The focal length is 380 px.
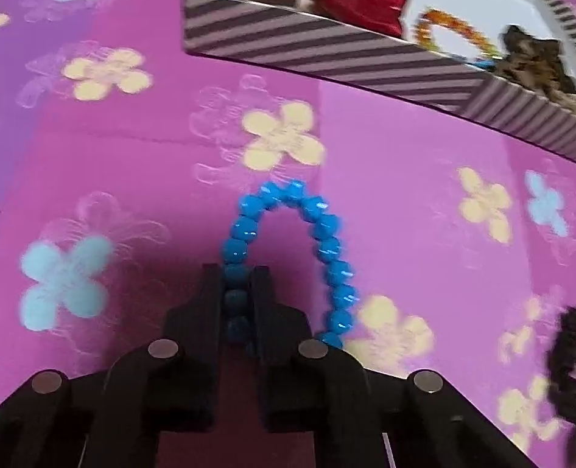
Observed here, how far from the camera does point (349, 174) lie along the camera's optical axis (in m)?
0.158

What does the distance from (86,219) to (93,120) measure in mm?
48

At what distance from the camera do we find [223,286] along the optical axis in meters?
0.110

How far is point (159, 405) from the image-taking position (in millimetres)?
67

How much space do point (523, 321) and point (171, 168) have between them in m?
0.175

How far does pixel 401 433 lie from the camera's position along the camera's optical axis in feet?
0.235

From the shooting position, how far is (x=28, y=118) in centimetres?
13.5

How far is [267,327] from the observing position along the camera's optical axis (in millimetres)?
93

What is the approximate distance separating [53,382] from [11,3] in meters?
0.239

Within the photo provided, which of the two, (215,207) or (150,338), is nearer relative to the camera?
(150,338)

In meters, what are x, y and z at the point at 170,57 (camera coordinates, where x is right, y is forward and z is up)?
(-0.056, 0.163, 0.086)

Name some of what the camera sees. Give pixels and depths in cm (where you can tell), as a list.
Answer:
- striped box (298, 49): 15.7 cm
- blue bead bracelet (315, 223)
- scrunchie (572, 374)
- orange bead bracelet (452, 25)

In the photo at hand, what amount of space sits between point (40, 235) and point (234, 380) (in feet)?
0.293

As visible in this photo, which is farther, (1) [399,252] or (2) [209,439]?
(1) [399,252]

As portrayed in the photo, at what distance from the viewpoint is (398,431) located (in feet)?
0.241

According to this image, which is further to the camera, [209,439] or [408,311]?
[408,311]

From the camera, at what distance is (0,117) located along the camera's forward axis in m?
0.132

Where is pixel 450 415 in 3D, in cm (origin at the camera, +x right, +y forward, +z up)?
(3.4, 6.5, -3.7)
